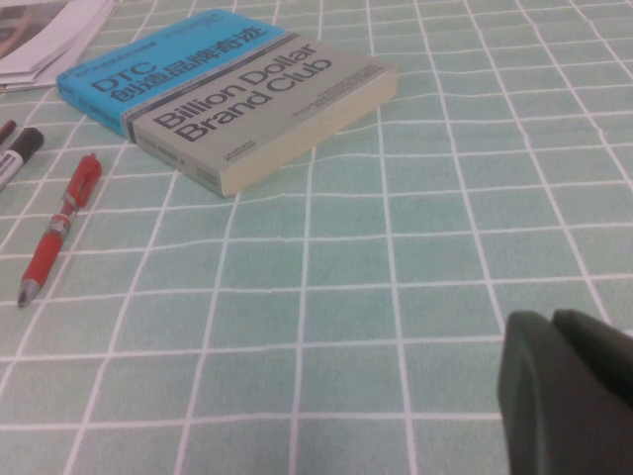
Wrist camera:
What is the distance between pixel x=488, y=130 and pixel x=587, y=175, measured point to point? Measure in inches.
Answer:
About 3.1 in.
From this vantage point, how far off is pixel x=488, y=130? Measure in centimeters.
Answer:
About 41.7 cm.
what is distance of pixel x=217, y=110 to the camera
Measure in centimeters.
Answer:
About 43.7 cm.
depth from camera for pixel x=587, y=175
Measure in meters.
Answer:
About 0.367 m.
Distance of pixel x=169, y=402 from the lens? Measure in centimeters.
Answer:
About 26.8 cm.
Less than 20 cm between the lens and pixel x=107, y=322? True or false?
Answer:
False.
